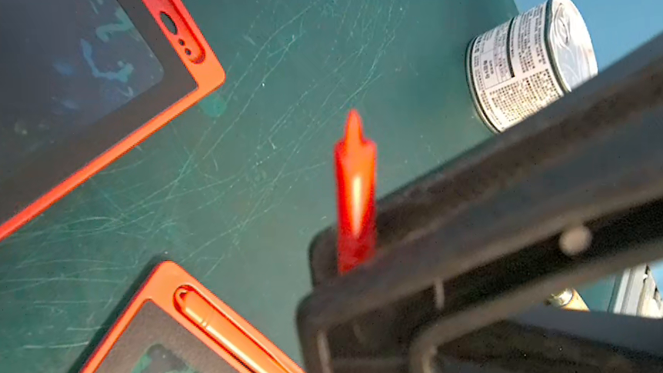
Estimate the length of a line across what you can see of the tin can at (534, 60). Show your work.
Actual size ~ 8.9 cm
Opposite edges: (471, 93), (588, 32)
Size in the image = sqrt((588 - 471)**2 + (93 - 32)**2) = 132 px
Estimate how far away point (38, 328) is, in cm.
15.2
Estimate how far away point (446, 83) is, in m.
0.331
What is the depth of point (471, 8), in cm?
37.2
